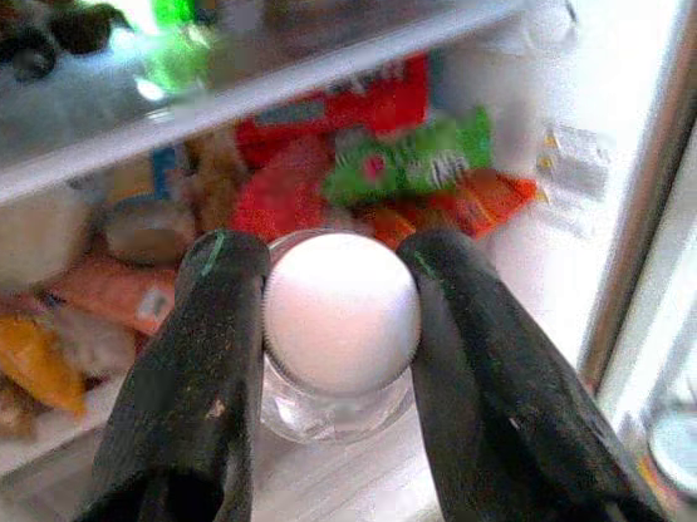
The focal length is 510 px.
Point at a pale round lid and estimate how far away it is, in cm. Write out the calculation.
Location: (340, 295)
Endpoints: (341, 234), (341, 394)
Size in pixels = 394 - 234 = 160 px
Real size ≈ 2.7 cm
Depth = focal length * real size / size in pixels = 510 * 2.7 / 160 = 8.6 cm
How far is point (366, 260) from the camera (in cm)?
8.8
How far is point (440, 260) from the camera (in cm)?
8.8
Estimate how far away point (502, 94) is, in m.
0.492
